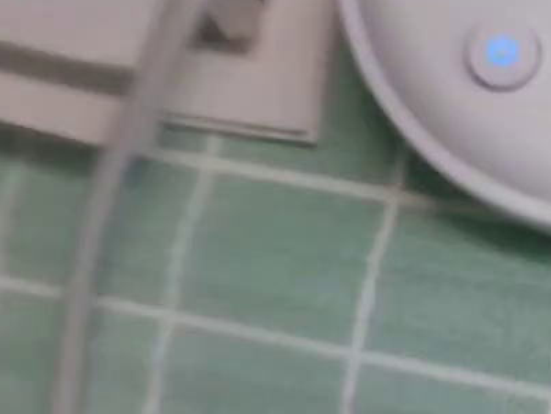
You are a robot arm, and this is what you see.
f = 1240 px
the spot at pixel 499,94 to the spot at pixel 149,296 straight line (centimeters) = 10.2
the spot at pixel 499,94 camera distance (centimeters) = 25.9
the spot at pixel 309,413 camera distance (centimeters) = 29.2
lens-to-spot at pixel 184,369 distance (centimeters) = 30.4
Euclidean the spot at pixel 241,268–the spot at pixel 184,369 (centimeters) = 2.7
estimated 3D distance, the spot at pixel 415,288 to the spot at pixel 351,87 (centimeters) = 5.2
